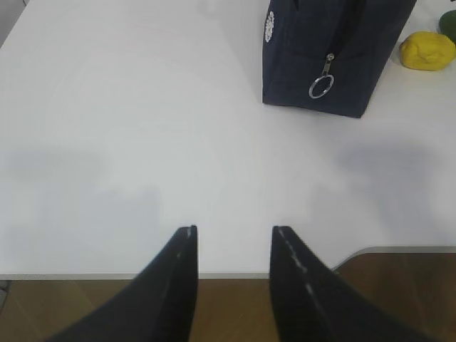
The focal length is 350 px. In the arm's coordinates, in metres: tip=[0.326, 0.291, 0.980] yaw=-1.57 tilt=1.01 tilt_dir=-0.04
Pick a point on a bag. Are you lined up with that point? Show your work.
Bag: at (331, 50)
Where the gripper would land, going straight down: (220, 336)
Error right in the image ≈ 0.076 m
Error up in the image ≈ 0.182 m
Image right, in the arm's axes = (cos(yaw), sin(yaw)) = (cos(-1.57), sin(-1.57)) = (0.001, -1.000)
Image up, in the arm's axes = (-sin(yaw), cos(yaw)) = (1.000, 0.001)
Move = error right × image right + error up × image up = 0.076 × (0.001, -1.000) + 0.182 × (1.000, 0.001) = (0.182, -0.076) m
Goal = tip + move = (0.326, 0.291) + (0.182, -0.076) = (0.508, 0.215) m
Length of the move = √(0.182² + (-0.076)²) = 0.197 m
Lined up (within 0.02 m)? 0.197 ≥ 0.02, so no
